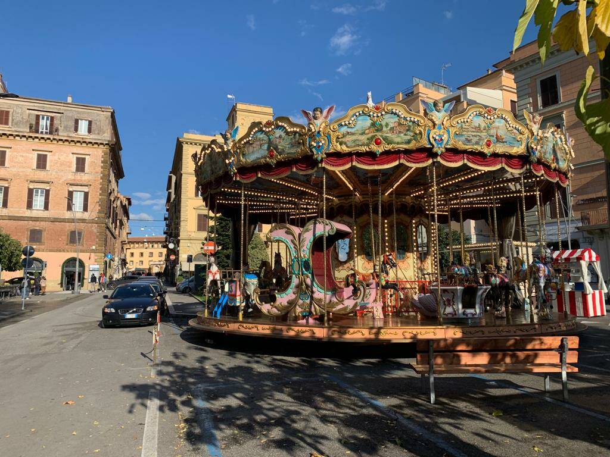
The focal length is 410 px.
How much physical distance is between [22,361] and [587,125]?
10894 millimetres

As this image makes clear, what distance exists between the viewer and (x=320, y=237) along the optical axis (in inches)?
421

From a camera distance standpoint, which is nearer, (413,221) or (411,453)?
(411,453)

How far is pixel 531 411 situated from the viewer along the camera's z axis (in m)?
5.52

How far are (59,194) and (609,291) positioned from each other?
157 ft

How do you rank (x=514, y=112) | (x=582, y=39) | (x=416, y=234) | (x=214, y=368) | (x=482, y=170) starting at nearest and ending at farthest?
(x=582, y=39) < (x=214, y=368) < (x=482, y=170) < (x=416, y=234) < (x=514, y=112)

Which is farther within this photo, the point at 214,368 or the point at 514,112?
the point at 514,112

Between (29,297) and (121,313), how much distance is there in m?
23.5

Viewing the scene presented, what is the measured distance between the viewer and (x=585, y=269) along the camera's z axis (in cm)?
1187

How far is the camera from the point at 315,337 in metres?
8.87

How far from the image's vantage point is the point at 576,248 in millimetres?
26859

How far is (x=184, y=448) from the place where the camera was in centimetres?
438

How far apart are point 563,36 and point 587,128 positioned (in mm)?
366

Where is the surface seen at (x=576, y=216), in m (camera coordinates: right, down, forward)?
(17.60, -0.75, 26.55)

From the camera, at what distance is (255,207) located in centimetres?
1764

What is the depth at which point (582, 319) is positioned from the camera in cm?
1655

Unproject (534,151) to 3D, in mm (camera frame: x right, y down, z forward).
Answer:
(5460, -1839, 9758)

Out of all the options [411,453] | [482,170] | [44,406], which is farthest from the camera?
[482,170]

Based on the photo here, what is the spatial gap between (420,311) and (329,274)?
2.63 m

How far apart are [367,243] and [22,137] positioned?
143 ft

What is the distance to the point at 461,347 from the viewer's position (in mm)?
6527

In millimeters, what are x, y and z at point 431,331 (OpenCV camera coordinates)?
(2614, 2122, 8453)

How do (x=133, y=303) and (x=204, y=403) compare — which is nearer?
(x=204, y=403)
